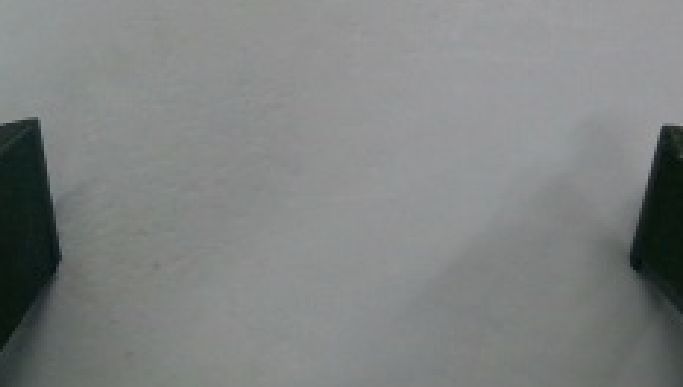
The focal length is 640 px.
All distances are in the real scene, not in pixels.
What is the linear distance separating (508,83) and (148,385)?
0.08 m

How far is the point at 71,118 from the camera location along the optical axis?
0.346ft

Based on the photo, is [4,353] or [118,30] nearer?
[4,353]

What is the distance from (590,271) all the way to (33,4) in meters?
0.11

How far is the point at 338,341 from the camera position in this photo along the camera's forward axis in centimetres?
9.5

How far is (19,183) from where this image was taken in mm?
78

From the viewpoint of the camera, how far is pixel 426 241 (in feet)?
0.34

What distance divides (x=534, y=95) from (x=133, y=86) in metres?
0.07

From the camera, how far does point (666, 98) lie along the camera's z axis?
0.12 meters

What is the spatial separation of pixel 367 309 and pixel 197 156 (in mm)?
37

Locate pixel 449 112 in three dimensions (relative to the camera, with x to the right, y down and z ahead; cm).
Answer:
(1.9, -1.4, 11.2)

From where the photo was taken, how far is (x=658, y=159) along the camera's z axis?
8.7cm

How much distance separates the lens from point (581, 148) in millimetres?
111

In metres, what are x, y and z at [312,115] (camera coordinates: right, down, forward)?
(-0.005, -0.013, 0.109)

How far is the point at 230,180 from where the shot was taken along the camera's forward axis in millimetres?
104

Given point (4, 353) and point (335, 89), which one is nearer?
point (4, 353)

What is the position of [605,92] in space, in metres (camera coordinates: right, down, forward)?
(0.047, -0.018, 0.116)

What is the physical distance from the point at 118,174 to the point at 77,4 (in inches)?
1.44

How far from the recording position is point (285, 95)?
11.0cm

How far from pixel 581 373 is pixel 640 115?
48 mm
